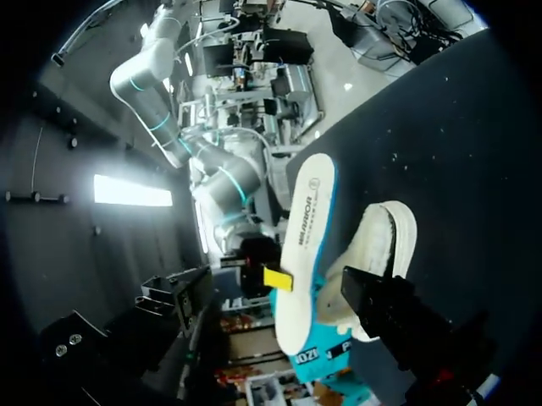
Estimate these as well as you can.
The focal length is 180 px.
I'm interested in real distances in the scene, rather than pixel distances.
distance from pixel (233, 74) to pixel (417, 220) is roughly 245 cm
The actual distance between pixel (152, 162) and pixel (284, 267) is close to 417 cm.
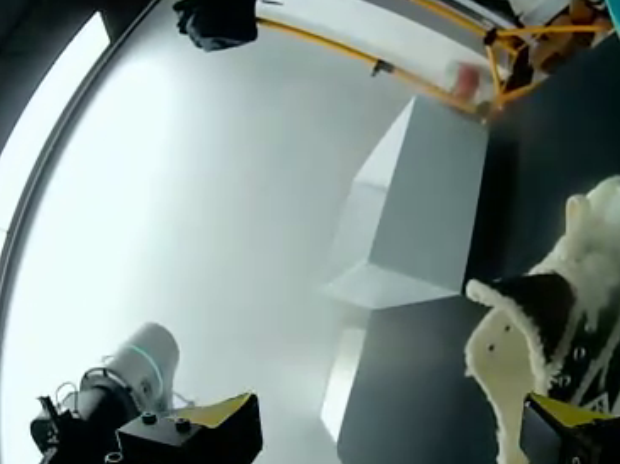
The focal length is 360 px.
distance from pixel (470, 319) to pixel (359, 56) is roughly 133 cm
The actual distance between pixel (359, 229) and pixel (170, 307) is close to 111 cm.
